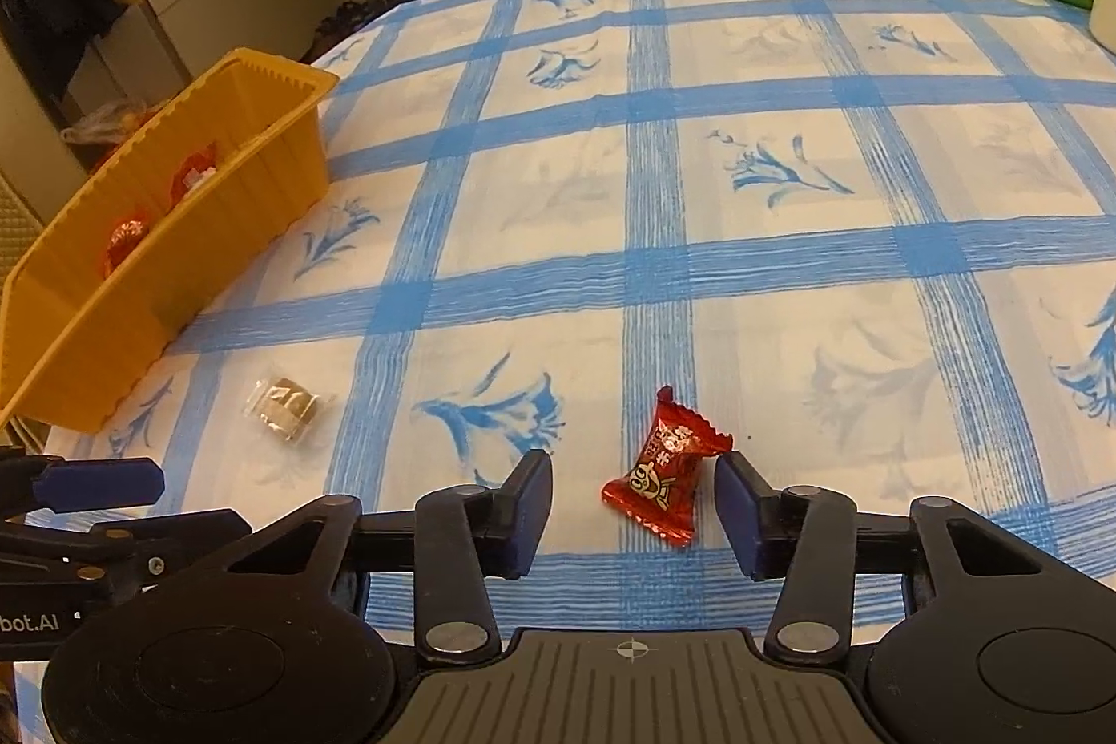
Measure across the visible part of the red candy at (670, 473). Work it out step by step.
Actual span ≈ 3.7 cm
Endpoints: (641, 524), (702, 417)
Span in the image = √((702 - 641)² + (524 - 417)²) = 123 px
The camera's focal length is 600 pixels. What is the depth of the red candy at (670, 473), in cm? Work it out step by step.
Distance = focal length × actual span / span in the image = 600 × 3.7 / 123 = 18.0 cm
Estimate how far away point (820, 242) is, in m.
0.228
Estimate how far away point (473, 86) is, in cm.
35.3
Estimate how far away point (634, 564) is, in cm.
16.7
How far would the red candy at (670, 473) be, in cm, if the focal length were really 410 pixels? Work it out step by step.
Distance = focal length × actual span / span in the image = 410 × 3.7 / 123 = 12.3 cm
